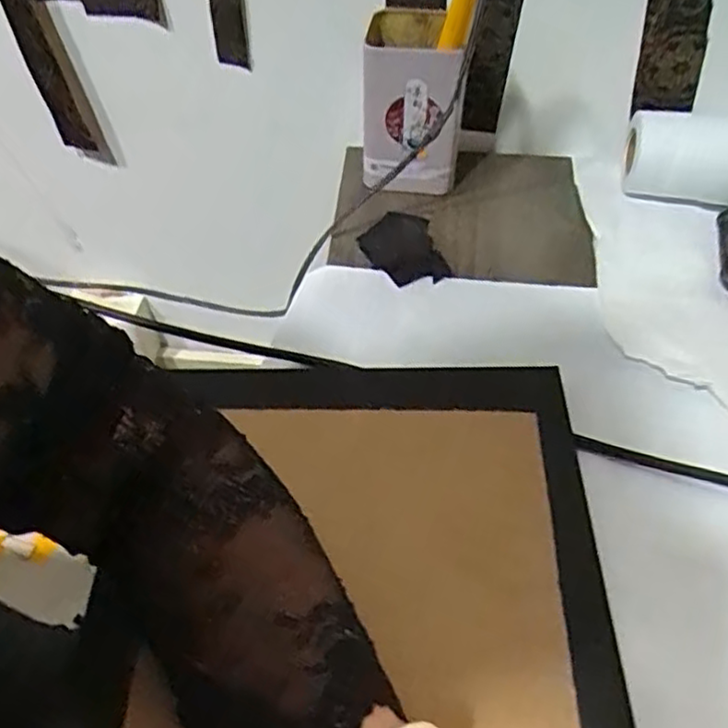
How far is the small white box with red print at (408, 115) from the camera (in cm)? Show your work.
Opposite edges: (413, 48), (413, 192)
True size ≈ 10.6 cm
Size in pixels = 192 − 48 = 144 px
Focal length ≈ 690 px
Distance = focal length × true size ÷ size in pixels = 690 × 10.6 ÷ 144 = 50.8 cm
